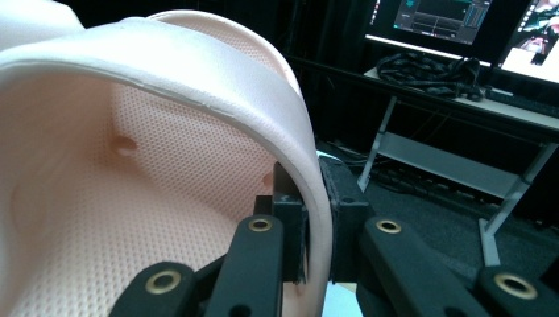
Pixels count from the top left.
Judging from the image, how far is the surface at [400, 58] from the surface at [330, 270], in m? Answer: 1.239 m
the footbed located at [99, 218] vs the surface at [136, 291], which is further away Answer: the footbed located at [99, 218]
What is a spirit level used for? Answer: It is used to check whether a surface is level or upright.
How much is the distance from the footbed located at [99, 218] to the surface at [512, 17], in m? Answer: 1.663 m
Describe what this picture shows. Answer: A black gripper is holding the edge of a pale pink, curved item that looks like a clog, with a desk, cables and lit screens in the background.
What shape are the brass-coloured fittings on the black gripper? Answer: Round, like rings
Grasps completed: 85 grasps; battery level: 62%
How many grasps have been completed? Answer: 85 grasps have been completed.
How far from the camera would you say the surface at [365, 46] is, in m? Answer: 1.697 m
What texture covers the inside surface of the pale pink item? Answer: It is covered in a regular pattern of small dots.
